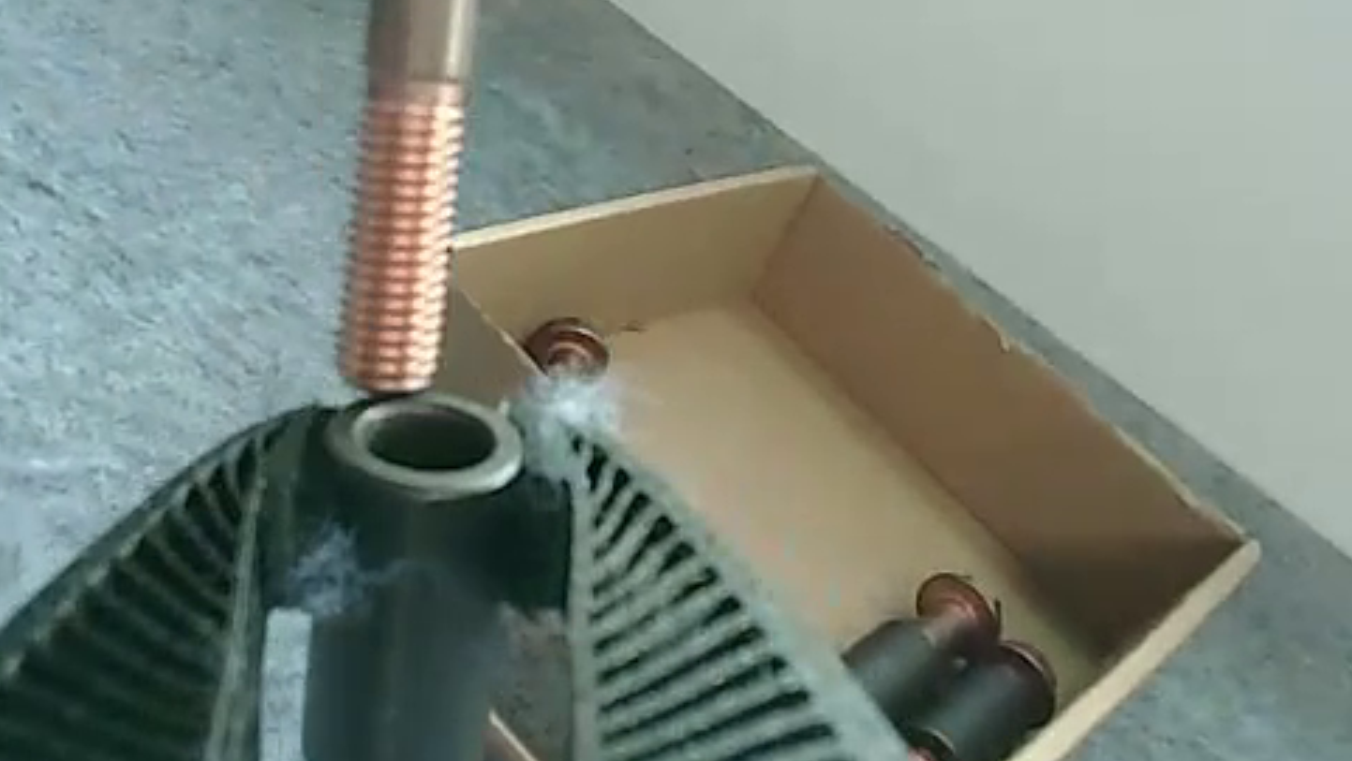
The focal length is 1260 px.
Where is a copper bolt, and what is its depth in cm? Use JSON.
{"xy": [411, 133], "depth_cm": 10.7}
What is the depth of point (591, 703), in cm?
8.7
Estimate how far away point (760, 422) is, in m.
0.355
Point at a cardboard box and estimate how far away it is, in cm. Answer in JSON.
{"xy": [861, 433], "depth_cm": 36.6}
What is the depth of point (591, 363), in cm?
32.5
